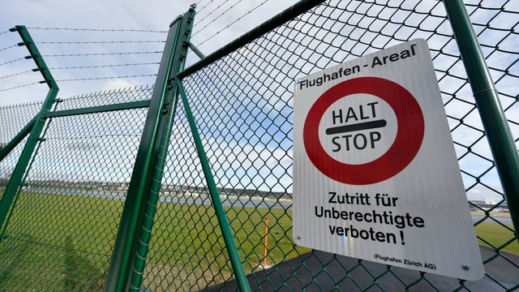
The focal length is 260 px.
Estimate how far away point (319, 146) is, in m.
0.938
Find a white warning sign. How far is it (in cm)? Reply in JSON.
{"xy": [381, 165], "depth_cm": 81.7}
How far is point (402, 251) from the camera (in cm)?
76.3
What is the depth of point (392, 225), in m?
0.781
